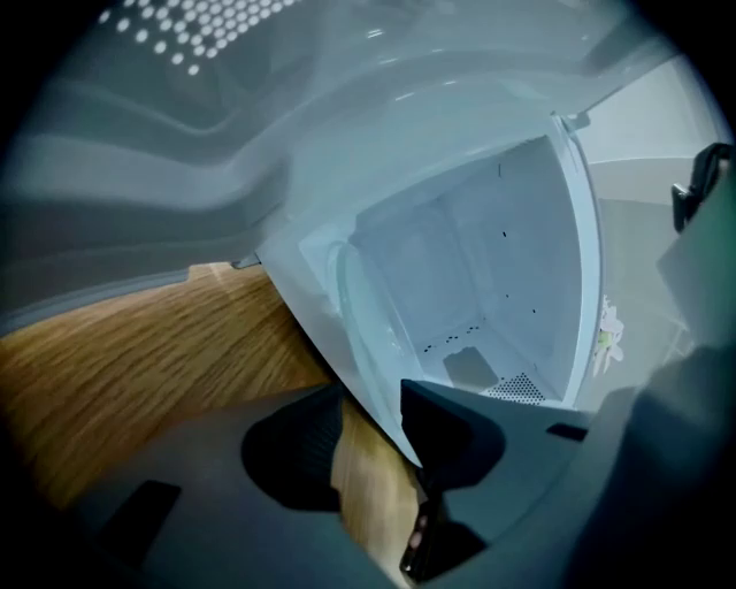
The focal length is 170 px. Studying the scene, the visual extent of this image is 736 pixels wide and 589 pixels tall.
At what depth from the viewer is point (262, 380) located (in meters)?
0.083

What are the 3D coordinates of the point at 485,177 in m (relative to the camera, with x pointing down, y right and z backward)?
(-0.126, 0.126, -0.144)

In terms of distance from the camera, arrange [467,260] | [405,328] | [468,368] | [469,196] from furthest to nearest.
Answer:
[405,328], [467,260], [468,368], [469,196]

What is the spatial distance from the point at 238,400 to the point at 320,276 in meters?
0.078

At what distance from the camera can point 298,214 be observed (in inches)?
2.89

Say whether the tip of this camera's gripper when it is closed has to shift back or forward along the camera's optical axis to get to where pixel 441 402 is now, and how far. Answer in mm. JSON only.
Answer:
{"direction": "back", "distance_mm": 55}

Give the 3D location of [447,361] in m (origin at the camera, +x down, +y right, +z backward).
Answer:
(0.125, 0.149, -0.298)

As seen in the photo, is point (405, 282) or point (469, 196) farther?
point (405, 282)

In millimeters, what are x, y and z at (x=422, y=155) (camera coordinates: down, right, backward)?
(-65, 25, -67)

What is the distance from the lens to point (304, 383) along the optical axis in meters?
0.111

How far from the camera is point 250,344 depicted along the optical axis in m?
0.086

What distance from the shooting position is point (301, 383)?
10.9cm

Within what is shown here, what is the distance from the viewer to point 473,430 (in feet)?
0.119

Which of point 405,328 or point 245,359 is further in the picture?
point 405,328

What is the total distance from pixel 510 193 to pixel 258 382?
25.0cm

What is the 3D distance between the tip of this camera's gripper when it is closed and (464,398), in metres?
0.064

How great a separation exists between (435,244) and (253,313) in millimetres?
313

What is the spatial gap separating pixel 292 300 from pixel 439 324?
337mm

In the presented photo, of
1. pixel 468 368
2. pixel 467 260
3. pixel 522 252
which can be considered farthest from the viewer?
pixel 467 260

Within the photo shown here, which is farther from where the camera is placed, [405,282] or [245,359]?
[405,282]

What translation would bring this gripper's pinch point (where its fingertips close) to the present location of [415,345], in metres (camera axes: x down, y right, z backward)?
(0.062, 0.100, -0.270)

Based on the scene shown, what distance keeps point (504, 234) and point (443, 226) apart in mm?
134

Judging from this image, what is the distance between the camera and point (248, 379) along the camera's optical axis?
76 millimetres

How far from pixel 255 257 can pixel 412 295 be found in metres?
0.304

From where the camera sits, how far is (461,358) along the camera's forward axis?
287 mm

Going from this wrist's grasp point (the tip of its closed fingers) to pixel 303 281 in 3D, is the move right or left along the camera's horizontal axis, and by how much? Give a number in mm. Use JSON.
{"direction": "left", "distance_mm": 45}

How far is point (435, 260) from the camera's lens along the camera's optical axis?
0.322 m
